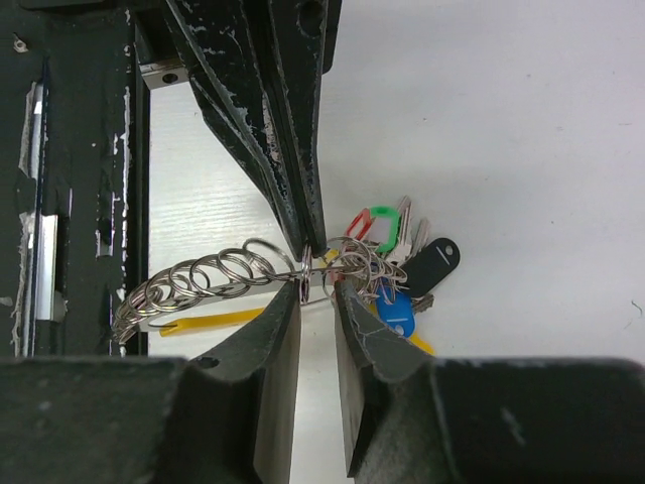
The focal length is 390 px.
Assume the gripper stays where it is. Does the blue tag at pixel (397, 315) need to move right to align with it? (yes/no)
no

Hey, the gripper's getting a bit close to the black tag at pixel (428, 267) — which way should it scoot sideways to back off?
left

